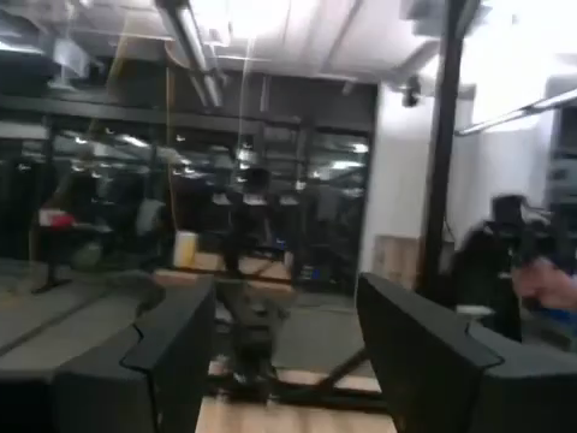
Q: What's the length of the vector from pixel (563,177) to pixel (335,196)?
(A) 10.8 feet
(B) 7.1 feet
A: B
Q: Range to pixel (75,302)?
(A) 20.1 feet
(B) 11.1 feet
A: B
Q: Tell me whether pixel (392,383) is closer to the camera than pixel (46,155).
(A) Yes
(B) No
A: A
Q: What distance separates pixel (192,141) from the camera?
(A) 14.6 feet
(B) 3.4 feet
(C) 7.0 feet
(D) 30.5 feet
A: A
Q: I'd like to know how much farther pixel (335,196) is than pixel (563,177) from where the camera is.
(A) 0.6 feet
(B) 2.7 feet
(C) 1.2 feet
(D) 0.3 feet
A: B
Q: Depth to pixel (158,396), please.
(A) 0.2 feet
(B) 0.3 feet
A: A
